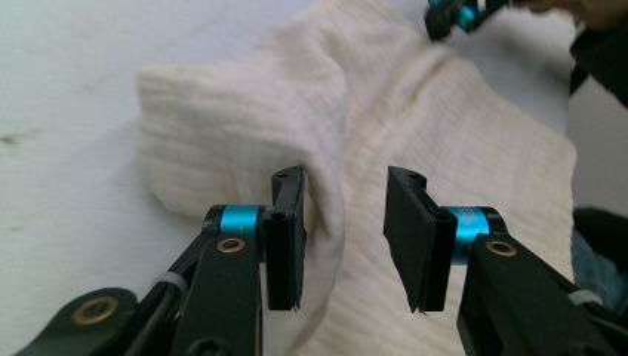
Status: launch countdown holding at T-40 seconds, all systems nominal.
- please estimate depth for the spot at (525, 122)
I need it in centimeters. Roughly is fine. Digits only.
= 26
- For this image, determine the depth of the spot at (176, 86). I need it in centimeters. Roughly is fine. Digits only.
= 12
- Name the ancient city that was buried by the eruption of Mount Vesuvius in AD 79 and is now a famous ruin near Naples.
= Pompeii
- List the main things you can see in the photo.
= A crumpled piece of fabric, black gripper jaws with blue parts, and part of another black and blue device near a hand.
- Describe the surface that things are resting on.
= A plain, pale flat surface
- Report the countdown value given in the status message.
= The countdown is holding at T-40 seconds.
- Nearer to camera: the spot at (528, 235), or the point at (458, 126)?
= spot at (528, 235)
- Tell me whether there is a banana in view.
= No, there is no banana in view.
